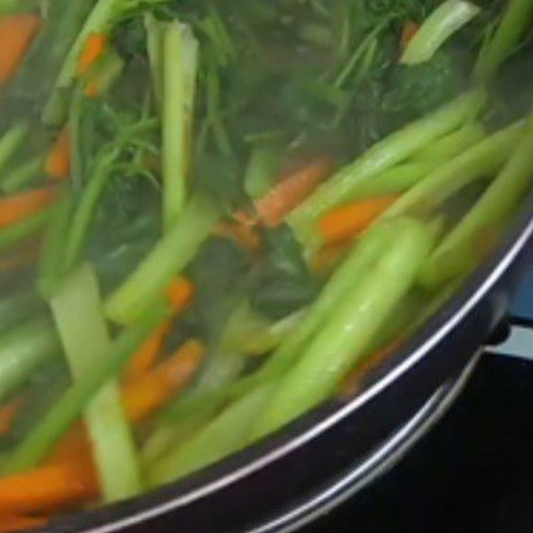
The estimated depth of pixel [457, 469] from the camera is 62.9 cm.
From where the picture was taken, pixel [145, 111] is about 65.6 cm away.
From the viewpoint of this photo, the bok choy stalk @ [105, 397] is 58.6 cm away.
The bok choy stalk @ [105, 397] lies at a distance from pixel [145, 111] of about 11.1 cm.
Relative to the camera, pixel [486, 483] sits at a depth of 62.5 cm.
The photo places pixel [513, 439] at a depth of 63.4 cm.
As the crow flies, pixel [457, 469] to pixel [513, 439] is 2.1 cm.
